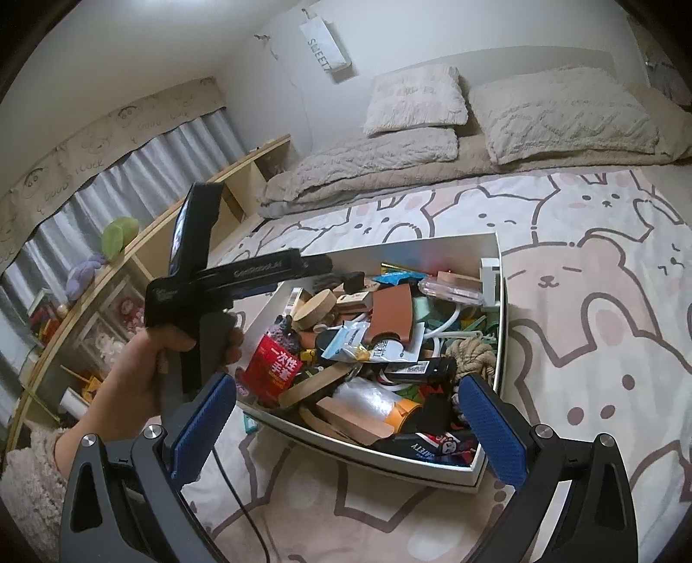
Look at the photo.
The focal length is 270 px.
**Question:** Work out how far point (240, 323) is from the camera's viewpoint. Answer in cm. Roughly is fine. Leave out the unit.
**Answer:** 61

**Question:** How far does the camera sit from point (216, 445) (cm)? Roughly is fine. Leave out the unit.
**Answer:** 35

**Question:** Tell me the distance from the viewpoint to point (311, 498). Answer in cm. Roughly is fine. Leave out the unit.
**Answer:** 24

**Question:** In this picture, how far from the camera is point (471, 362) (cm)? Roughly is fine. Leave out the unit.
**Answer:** 19

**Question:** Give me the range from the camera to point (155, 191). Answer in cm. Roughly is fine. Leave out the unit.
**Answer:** 92

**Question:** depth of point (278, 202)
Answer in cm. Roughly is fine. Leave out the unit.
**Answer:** 103

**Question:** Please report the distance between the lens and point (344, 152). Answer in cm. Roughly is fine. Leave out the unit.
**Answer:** 87

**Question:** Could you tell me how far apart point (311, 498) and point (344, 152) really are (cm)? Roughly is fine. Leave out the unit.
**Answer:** 99

